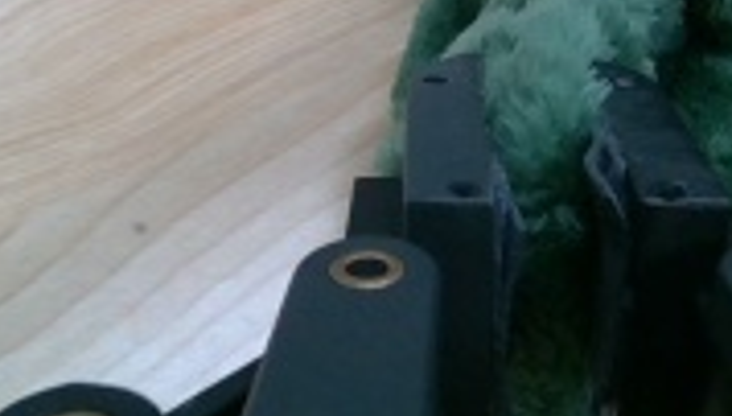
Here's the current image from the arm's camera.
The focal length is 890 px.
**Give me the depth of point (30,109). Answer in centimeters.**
18.9 cm

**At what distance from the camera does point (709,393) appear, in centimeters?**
7.8 cm

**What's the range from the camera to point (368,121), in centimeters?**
21.0 cm

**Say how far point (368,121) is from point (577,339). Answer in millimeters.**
119 mm

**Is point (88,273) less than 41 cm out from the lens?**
yes

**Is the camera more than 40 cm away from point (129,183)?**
no

